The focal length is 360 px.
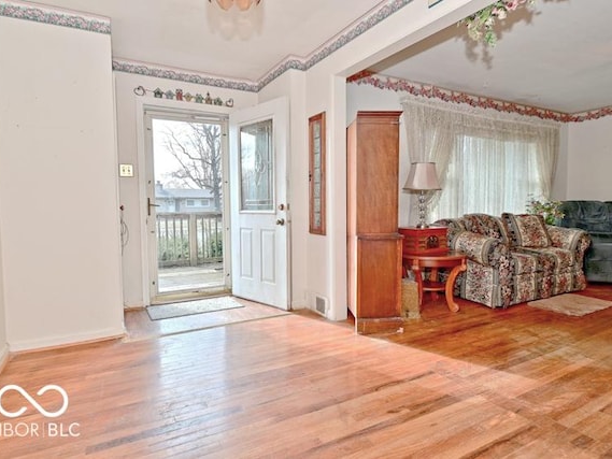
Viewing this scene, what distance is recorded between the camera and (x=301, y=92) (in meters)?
3.56

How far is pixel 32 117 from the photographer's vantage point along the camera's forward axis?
2.54m

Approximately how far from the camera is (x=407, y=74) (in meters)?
4.07

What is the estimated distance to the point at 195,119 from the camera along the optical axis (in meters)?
4.13

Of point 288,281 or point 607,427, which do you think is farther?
point 288,281

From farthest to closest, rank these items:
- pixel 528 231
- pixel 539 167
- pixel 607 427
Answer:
pixel 539 167, pixel 528 231, pixel 607 427

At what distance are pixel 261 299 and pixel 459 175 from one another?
3084 mm

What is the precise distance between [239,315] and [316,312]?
2.47 ft

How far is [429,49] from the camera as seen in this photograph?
3374 millimetres

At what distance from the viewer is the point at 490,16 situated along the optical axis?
211 cm

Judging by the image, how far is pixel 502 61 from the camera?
370 centimetres

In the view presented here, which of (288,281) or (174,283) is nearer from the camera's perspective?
(288,281)

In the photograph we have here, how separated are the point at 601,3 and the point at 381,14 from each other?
5.38 feet

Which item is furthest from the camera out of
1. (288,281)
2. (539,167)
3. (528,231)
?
(539,167)

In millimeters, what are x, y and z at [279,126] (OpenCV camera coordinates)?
(-269, -1027, 3548)

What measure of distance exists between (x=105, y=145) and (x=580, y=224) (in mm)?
6417

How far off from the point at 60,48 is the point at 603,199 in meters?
7.30

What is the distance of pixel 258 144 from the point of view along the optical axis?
151 inches

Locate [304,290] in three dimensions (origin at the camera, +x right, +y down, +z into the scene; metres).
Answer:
(-0.01, 0.63, 3.67)

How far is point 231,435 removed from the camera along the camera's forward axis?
5.45 ft

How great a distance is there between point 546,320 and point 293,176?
269cm

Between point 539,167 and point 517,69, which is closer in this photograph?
point 517,69

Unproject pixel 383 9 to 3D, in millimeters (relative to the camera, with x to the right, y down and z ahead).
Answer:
(557, -1590, 2581)
